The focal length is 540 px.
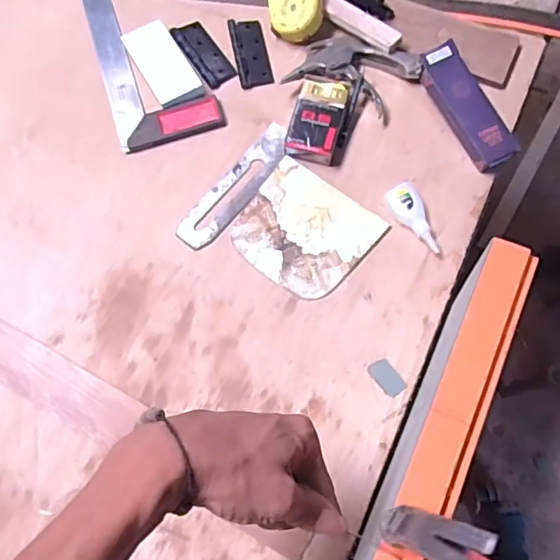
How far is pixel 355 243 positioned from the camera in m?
0.600

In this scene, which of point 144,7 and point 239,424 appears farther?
point 144,7

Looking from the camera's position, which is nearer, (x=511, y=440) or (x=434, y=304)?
(x=434, y=304)

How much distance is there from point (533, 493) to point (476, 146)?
100.2cm

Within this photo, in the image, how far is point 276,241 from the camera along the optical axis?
1.987 ft

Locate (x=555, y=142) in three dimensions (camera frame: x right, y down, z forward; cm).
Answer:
(82.6, -41.4, 163.1)

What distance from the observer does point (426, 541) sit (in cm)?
26.4

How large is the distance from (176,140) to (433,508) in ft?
1.603

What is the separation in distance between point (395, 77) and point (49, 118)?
1.410 ft

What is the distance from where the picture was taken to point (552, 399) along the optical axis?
1347 mm

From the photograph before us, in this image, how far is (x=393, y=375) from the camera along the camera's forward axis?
1.819 ft

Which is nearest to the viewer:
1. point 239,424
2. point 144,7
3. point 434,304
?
point 239,424

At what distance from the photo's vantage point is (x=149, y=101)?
66.5 cm

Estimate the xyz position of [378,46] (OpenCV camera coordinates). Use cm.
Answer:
(12.0, -28.4, 66.2)

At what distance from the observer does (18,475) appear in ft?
1.746

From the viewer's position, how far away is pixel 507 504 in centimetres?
124.2

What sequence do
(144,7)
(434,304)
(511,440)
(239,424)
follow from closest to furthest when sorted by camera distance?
(239,424) < (434,304) < (144,7) < (511,440)

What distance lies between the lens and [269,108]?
2.173 ft

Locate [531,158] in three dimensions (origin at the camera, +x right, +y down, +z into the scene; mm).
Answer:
(743, -358, 1607)

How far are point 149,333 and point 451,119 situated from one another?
0.422 metres

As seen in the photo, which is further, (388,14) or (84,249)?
(388,14)

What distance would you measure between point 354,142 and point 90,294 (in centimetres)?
34.8

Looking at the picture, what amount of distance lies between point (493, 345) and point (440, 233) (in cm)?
21.9
